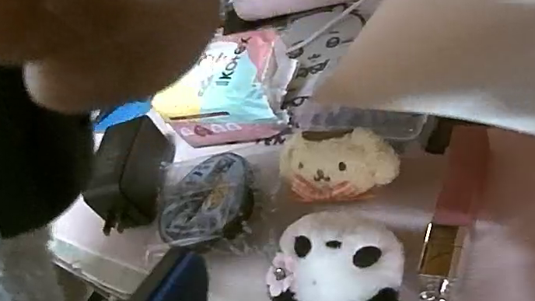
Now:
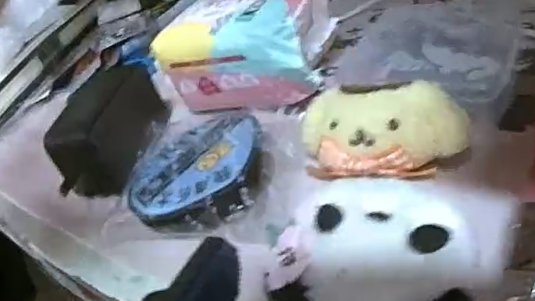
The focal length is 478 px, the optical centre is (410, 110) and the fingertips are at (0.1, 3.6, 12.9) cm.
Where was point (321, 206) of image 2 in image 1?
[296, 237]
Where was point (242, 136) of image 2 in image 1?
[236, 177]
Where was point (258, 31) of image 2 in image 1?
[235, 94]
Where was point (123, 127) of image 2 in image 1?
[143, 170]
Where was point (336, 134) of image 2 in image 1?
[303, 173]
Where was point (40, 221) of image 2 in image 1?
[90, 253]
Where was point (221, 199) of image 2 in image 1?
[229, 231]
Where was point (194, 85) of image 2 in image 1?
[190, 130]
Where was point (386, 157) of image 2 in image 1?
[339, 189]
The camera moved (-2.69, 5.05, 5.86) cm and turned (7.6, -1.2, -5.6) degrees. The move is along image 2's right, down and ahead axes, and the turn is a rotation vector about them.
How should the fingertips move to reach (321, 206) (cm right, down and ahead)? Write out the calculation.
Same point in image 1: (296, 237)
Lens distortion: small
Corrected for the turn = (296, 237) rotated by (-7.6, 1.2, 5.6) degrees = (286, 295)
Parallax in y = 295 - 206 = 89 px
Pixels from centre = 295 - 110 = 185 px
Depth = (focal length * move down - pixels from centre * move ahead) / parallax = (478 * 5.05 - 185 * 5.86) / 89 = (2413.9 - 1084.1) / 89 = 1329.8 / 89 = 14.9 cm
Right of the camera ≈ -2.9 cm
Down from the camera ≈ 3.1 cm
Offset = (right, down, depth) - fingertips = (-2.9, 3.1, 14.9) - (0.1, 3.6, 12.9) = (-3.0, -0.5, 2.0) cm
Would closing now pinch that exact spot? no
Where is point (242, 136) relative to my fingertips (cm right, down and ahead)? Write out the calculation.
Same point in image 1: (236, 177)
Lens distortion: small
Corrected for the turn = (236, 177) rotated by (-7.6, 1.2, 5.6) degrees = (234, 225)
Parallax in y = 225 - 136 = 89 px
Pixels from centre = 225 - 110 = 115 px
Depth = (focal length * move down - pixels from centre * move ahead) / parallax = (478 * 5.05 - 115 * 5.86) / 89 = (2413.9 - 673.9) / 89 = 1740 / 89 = 19.6 cm
Right of the camera ≈ -7.2 cm
Down from the camera ≈ 1.1 cm
Offset = (right, down, depth) - fingertips = (-7.2, 1.1, 19.6) - (0.1, 3.6, 12.9) = (-7.3, -2.5, 6.7) cm
Would closing now pinch that exact spot? no
